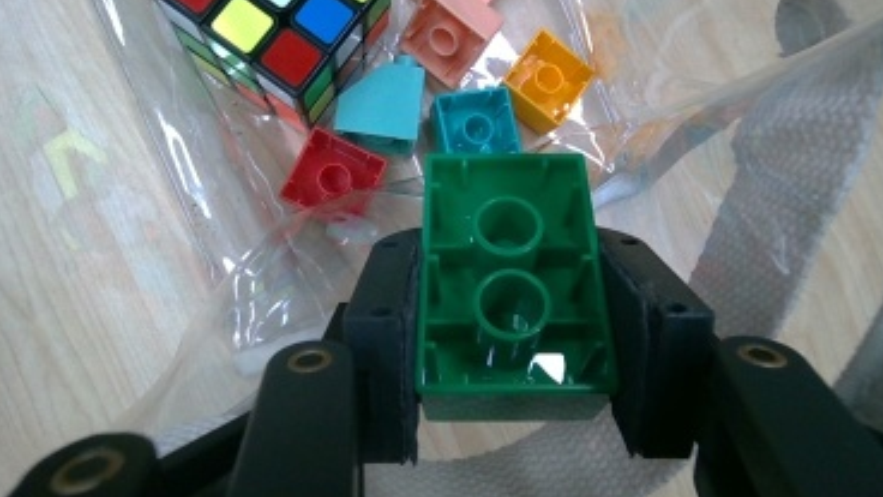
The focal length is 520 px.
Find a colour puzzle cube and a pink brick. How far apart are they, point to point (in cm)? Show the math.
Colour puzzle cube: pixel (274, 8), depth ≈ 16.8 cm
Pink brick: pixel (454, 25), depth ≈ 21.7 cm
Gap across the image ≈ 5.9 cm
Depth gap = 21.7 − 16.8 = 4.9 cm
Total distance = √(gap across the image² + depth gap²) = √(5.9² + 4.9²) = 7.7 cm
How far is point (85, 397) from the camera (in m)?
0.199
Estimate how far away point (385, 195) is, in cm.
22.6
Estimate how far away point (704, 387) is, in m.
0.070
